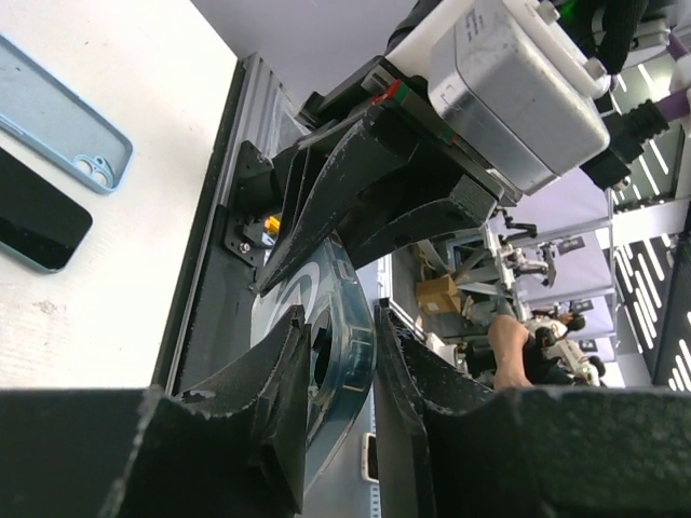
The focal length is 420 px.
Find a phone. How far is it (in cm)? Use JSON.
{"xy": [368, 466], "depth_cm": 78.3}
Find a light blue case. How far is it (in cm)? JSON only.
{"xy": [44, 113], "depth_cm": 38.7}
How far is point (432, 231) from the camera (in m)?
0.187
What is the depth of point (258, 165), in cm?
68.0
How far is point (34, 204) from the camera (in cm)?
35.7
